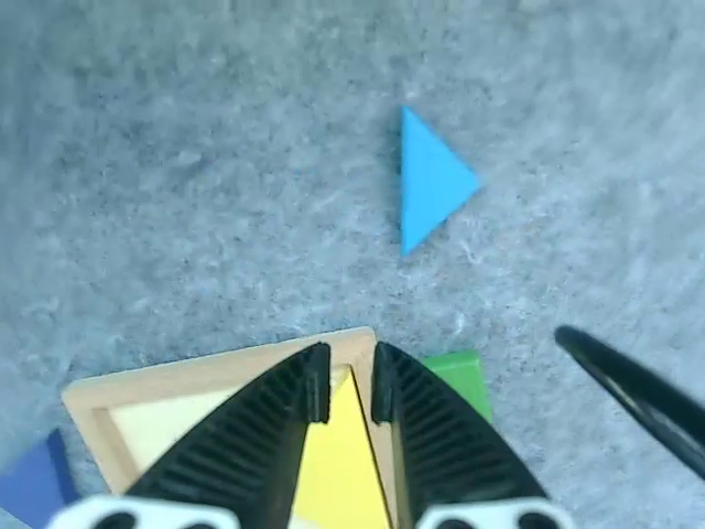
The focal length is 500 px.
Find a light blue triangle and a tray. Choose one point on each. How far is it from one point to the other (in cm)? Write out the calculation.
Light blue triangle: at (433, 183), depth ≈ 15.2 cm
Tray: at (176, 385), depth ≈ 18.5 cm
Offset across the image ≈ 11.4 cm
Depth offset = 18.5 − 15.2 = 3.3 cm
Distance = √(offset across the image² + depth offset²) = √(11.4² + 3.3²) = 11.9 cm
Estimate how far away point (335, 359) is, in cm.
17.8
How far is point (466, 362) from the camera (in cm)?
17.5
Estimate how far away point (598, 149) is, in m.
0.155
